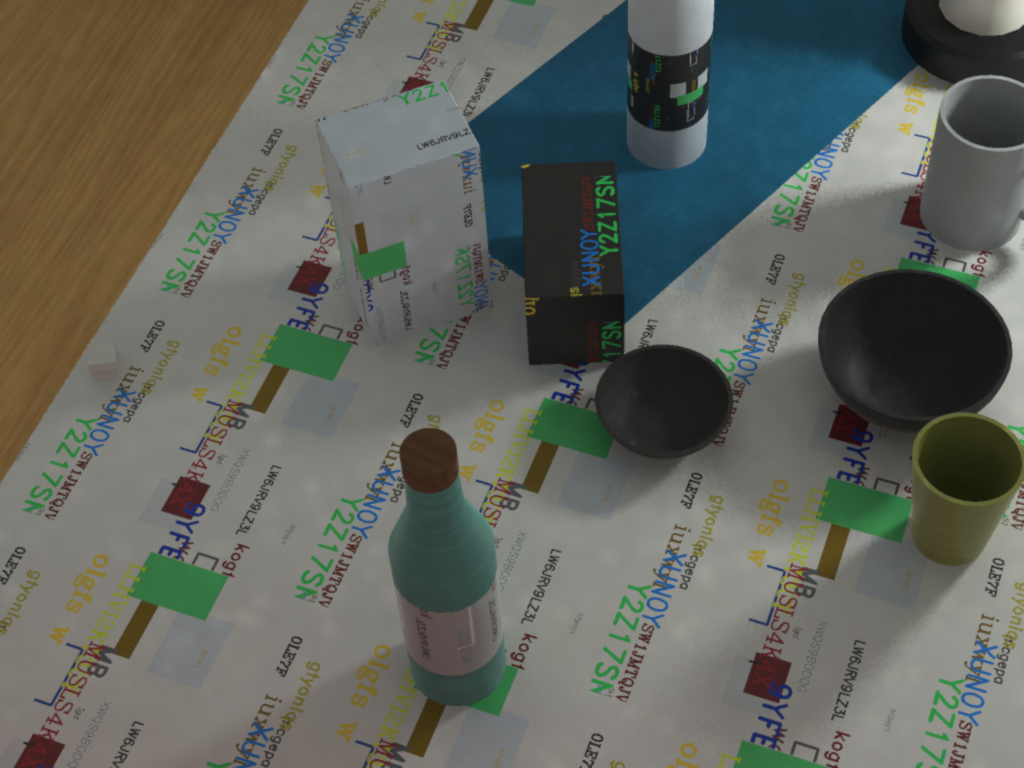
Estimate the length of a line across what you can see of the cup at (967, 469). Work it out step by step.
True span ≈ 9.8 cm
Edges: (965, 563), (969, 413)
Apparent span = √((969 - 965)² + (563 - 413)²) = 150 px
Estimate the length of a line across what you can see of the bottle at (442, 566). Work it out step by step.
True span ≈ 5.8 cm
Edges: (392, 572), (496, 561)
Apparent span = √((496 - 392)² + (572 - 561)²) = 105 px
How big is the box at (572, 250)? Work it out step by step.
True span ≈ 13.9 cm
Edges: (569, 163), (577, 362)
Apparent span = √((577 - 569)² + (362 - 163)²) = 199 px
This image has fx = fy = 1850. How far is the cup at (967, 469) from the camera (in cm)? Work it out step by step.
Depth = focal length · true span / apparent span = 1850 · 9.8 / 150 = 120.9 cm
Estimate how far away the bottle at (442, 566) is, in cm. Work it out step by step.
Depth = focal length · true span / apparent span = 1850 · 5.8 / 105 = 102.2 cm
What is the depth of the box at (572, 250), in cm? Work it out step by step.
Depth = focal length · true span / apparent span = 1850 · 13.9 / 199 = 129.2 cm
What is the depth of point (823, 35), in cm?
145.9
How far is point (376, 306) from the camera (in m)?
1.26
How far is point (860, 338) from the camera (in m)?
1.26
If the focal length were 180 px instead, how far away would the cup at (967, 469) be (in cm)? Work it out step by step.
Depth = focal length · true span / apparent span = 180 · 9.8 / 150 = 11.8 cm
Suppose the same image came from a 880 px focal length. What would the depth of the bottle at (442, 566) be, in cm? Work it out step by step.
Depth = focal length · true span / apparent span = 880 · 5.8 / 105 = 48.6 cm
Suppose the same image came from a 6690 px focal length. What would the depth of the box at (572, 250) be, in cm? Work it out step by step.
Depth = focal length · true span / apparent span = 6690 · 13.9 / 199 = 467.3 cm
